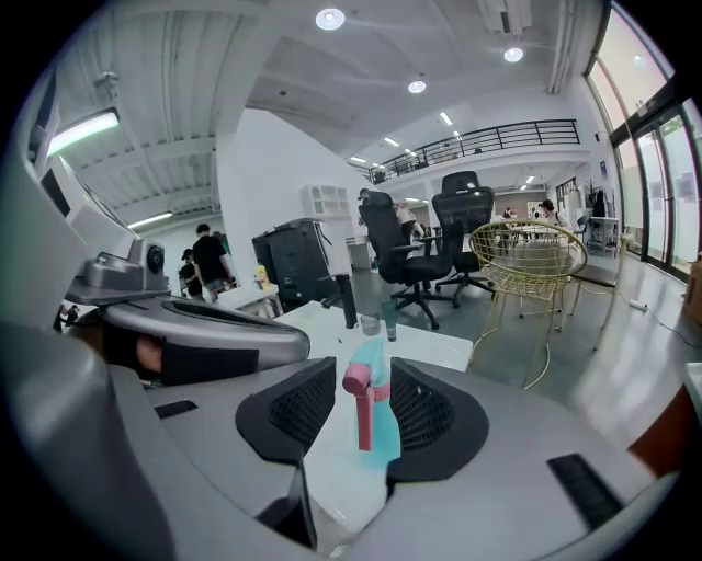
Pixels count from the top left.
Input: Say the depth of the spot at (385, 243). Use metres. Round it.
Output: 1.25 metres
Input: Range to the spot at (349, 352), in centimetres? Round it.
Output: 40 centimetres
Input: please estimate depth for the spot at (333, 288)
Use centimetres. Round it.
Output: 194 centimetres
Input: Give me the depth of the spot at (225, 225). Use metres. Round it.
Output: 1.46 metres
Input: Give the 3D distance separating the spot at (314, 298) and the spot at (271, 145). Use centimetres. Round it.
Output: 276 centimetres
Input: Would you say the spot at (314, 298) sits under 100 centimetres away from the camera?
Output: no
